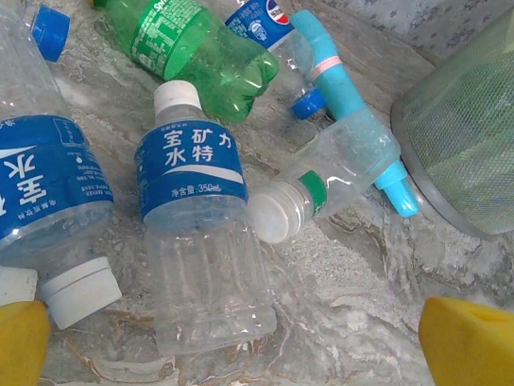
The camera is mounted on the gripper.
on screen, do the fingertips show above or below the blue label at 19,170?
below

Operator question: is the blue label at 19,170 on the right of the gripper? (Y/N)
N

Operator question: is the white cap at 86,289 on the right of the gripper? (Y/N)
N

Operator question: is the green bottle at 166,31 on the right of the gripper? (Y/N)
N

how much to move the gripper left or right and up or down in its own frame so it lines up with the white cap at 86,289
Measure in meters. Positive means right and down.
-0.062, 0.037

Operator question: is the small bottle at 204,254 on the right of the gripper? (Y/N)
N

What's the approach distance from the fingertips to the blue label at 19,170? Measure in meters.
0.066

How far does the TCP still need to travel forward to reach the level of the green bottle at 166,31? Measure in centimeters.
20.2

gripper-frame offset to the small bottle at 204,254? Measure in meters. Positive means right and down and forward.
-0.013, 0.037, 0.078

